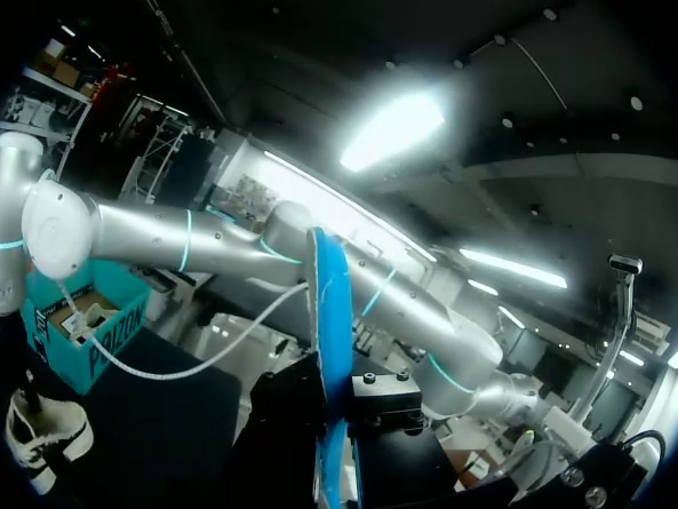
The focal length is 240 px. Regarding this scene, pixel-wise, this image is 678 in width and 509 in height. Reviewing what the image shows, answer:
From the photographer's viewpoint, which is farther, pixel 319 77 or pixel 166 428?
pixel 319 77

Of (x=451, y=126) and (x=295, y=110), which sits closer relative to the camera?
(x=451, y=126)

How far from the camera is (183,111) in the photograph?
3.834 m

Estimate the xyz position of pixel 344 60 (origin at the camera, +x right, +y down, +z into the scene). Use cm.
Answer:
(6.8, -215.9, 203.7)

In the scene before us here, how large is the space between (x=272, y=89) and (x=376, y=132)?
8.075 feet

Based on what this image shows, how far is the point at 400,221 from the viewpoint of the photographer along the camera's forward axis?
19.414ft

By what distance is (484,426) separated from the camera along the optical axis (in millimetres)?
2640

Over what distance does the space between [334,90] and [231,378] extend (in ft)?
11.939

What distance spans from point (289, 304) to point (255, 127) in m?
5.420

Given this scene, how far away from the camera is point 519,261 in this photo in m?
2.858

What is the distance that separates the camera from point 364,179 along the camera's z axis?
558.1 cm

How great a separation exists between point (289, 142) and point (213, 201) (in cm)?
430.4

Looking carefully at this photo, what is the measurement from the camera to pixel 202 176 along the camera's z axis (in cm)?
147.1

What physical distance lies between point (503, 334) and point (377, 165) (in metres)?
5.203

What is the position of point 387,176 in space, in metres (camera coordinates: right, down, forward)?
(0.991, -1.612, 4.762)

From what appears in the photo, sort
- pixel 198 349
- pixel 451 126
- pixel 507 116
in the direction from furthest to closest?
pixel 451 126 → pixel 507 116 → pixel 198 349

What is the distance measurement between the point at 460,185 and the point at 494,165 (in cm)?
148.8

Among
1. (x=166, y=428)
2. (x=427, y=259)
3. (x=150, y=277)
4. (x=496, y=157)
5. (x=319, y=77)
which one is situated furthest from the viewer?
(x=427, y=259)

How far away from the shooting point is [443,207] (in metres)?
4.603

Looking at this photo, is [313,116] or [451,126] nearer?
[451,126]

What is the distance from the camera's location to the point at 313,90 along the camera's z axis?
125.60 inches

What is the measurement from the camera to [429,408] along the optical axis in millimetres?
347

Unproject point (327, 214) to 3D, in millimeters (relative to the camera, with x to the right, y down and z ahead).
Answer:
(-282, -997, 5974)
